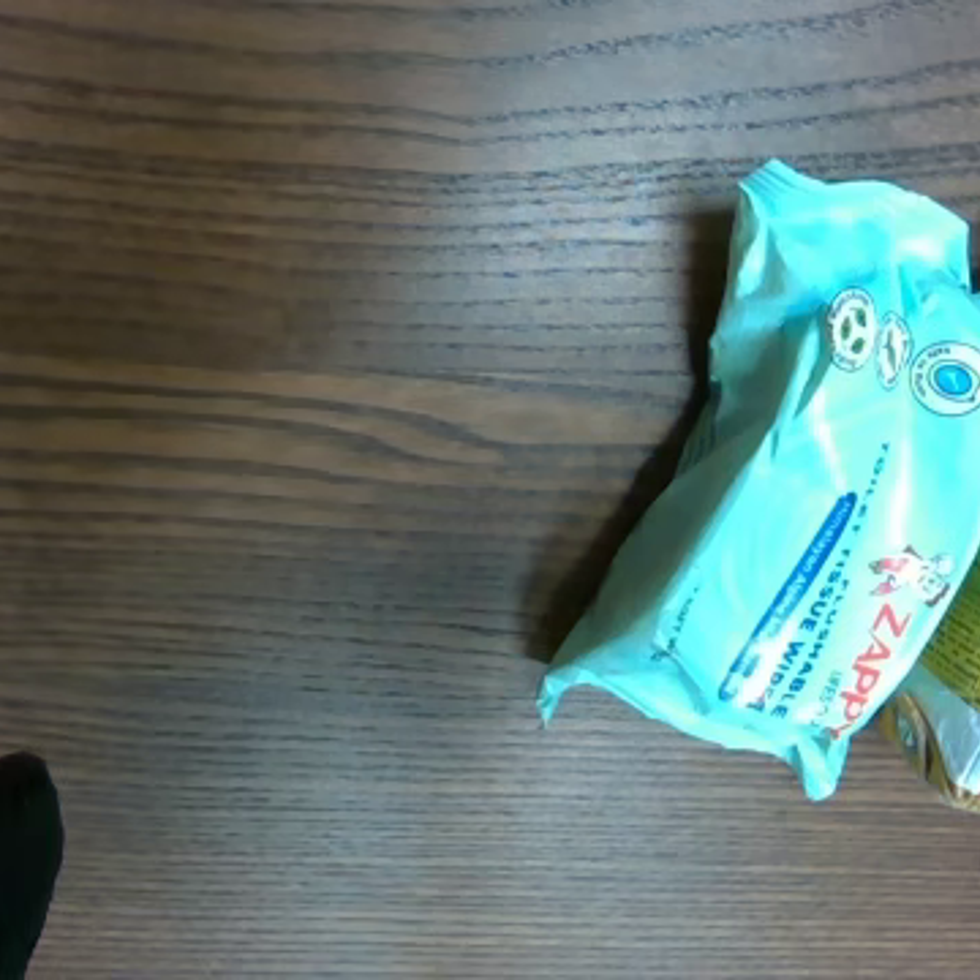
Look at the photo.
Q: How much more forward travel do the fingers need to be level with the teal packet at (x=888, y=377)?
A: 8 centimetres.
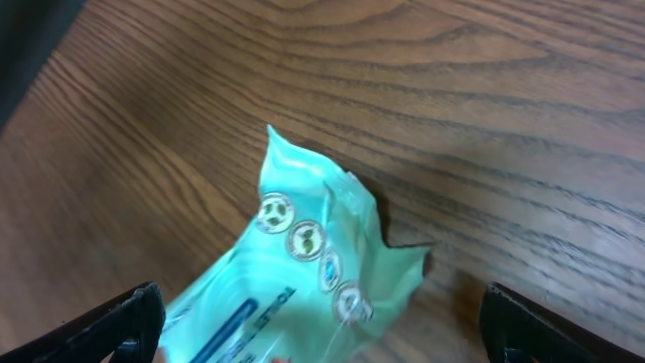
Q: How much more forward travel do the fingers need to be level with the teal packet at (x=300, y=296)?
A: 1 centimetre.
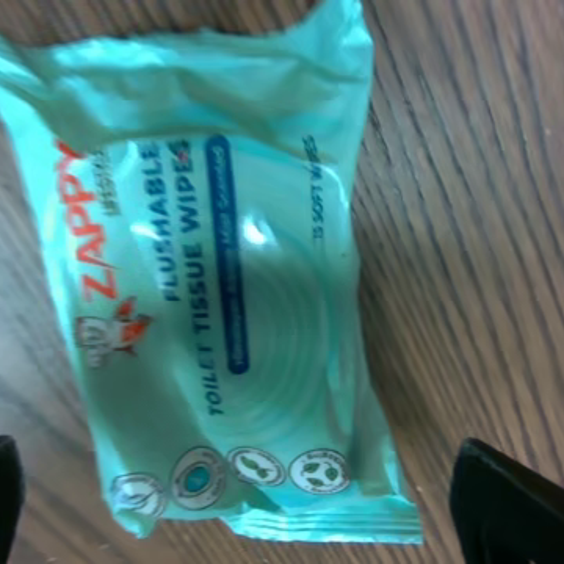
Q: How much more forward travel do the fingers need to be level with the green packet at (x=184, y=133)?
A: 3 centimetres.
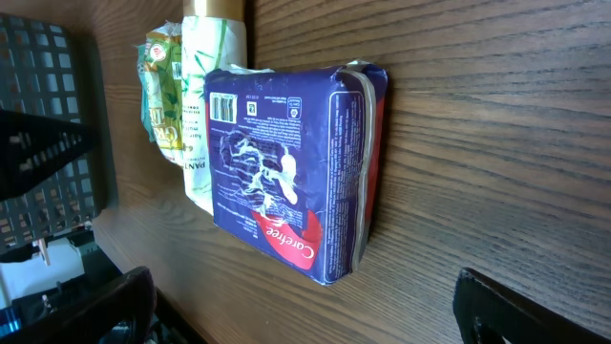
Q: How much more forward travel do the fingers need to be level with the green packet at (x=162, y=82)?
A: 22 centimetres.
